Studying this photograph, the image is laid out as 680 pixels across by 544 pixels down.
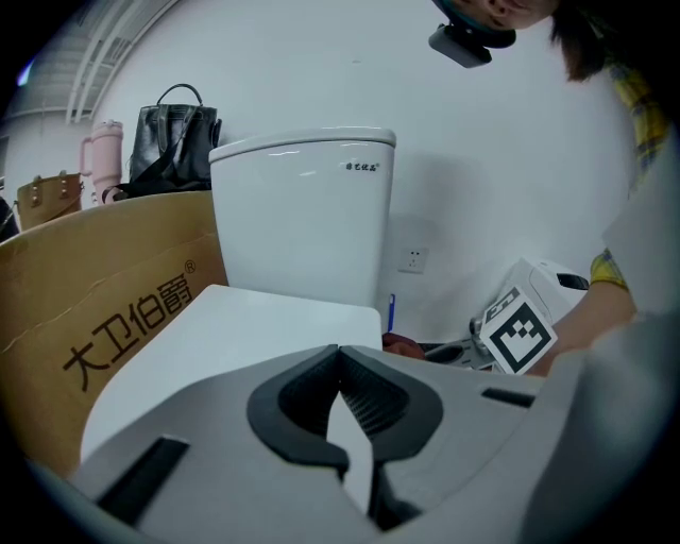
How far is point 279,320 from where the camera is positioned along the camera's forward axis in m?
0.233

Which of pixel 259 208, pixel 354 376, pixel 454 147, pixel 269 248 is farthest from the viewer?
pixel 454 147

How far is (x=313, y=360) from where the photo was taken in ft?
0.277

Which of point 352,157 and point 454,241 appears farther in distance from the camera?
point 454,241

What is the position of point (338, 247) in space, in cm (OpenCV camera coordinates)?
(-0.1, -3.9, 27.0)

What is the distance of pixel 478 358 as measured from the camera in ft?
0.438

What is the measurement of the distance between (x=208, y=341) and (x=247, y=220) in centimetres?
21.9

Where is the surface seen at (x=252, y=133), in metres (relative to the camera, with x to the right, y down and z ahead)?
(-0.273, -0.433, 0.377)

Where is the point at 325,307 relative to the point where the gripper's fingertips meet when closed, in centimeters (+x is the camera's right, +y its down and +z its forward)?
(-3.0, 0.8, 14.9)

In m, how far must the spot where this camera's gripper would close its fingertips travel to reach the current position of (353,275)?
0.184

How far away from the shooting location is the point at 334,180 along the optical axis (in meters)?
0.227

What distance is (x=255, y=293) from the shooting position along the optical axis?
0.279m

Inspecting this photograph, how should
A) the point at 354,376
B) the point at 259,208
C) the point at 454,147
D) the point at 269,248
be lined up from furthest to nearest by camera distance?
the point at 454,147 → the point at 269,248 → the point at 259,208 → the point at 354,376

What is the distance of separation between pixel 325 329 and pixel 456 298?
1.738ft

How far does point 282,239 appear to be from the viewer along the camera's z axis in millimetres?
278

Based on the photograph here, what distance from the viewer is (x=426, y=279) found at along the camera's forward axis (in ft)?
1.619

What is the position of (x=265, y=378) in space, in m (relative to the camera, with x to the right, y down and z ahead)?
(-0.035, 0.052, 0.064)

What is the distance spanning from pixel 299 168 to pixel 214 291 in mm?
285

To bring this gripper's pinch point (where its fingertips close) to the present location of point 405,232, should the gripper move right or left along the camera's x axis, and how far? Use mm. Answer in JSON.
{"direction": "right", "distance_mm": 187}

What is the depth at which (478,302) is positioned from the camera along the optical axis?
1.641 feet

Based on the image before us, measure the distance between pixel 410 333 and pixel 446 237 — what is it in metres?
0.386

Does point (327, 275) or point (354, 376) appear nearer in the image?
point (354, 376)

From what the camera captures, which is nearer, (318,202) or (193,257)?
(318,202)

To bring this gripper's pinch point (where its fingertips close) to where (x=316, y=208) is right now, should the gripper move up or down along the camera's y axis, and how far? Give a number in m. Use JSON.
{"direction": "up", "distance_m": 0.153}

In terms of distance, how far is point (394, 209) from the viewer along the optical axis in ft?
1.397

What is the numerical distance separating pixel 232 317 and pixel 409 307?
53.2 cm

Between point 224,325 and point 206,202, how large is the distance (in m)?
0.348
